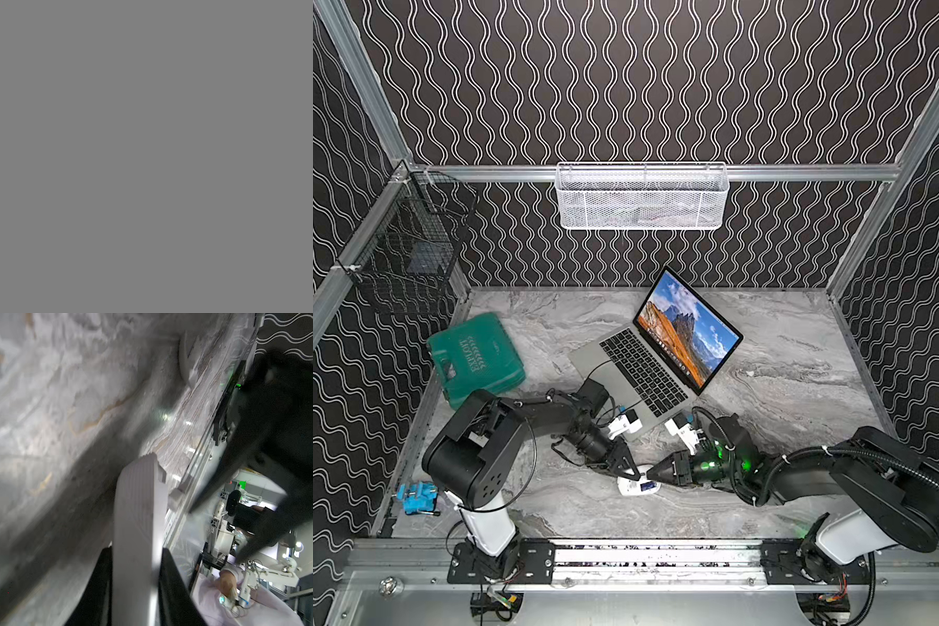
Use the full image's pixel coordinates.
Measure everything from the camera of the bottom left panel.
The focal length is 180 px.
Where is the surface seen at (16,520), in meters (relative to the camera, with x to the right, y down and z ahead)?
(-0.054, 0.018, 0.062)

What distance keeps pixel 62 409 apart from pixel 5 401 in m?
0.019

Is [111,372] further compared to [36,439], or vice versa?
[111,372]

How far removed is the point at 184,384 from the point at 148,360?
59 millimetres

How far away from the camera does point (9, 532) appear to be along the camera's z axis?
0.061 metres

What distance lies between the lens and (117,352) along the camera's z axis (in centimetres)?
8.1

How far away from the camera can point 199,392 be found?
0.191m

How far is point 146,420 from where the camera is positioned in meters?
0.119

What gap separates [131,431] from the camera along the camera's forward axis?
0.108 m

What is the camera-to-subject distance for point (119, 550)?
0.072 m

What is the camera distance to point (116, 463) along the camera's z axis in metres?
0.104

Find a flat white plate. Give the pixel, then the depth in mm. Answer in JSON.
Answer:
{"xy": [138, 502], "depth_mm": 79}

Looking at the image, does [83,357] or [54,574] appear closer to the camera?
[83,357]

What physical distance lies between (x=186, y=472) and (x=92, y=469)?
16.0cm

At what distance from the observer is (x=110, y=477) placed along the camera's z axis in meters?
0.103

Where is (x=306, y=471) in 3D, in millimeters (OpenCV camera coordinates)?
(98, 1, 126)

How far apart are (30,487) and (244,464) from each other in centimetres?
12.2

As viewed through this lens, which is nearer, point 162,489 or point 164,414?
point 162,489
